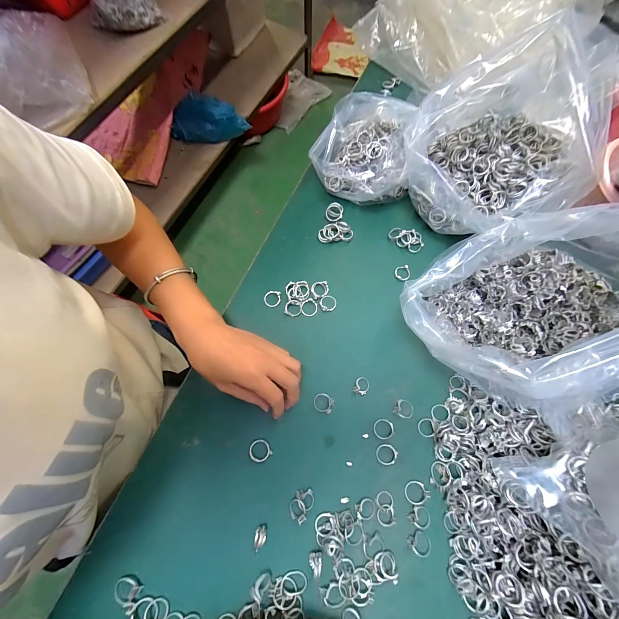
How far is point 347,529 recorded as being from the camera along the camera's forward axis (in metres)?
0.29

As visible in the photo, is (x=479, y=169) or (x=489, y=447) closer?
(x=489, y=447)

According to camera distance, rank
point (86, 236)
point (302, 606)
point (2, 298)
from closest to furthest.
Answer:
point (2, 298) → point (86, 236) → point (302, 606)

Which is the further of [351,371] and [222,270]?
[222,270]

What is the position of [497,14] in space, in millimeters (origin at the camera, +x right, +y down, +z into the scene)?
(348, -546, 519)

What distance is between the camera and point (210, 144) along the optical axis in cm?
106.3

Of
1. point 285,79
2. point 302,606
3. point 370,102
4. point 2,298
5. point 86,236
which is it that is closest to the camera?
point 2,298

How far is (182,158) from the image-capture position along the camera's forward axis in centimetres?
104.3

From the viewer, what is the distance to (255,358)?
0.905ft

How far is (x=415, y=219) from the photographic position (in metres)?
0.41

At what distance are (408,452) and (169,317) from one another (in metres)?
0.30

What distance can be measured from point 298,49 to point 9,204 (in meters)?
1.45

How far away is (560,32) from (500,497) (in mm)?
465

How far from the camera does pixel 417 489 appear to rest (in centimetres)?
30.3

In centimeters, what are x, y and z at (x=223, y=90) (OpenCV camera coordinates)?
(-33.8, -85.9, 110.1)

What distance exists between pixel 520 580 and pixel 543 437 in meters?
0.13

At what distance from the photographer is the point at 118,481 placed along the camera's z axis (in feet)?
0.94

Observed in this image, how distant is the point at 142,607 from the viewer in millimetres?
262

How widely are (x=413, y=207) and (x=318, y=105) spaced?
126.0 centimetres

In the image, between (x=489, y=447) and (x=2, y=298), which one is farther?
(x=489, y=447)

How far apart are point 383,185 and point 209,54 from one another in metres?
1.31

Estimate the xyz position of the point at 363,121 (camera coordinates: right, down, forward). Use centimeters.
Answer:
(7.5, -26.3, 39.2)

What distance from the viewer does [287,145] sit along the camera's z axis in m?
1.36
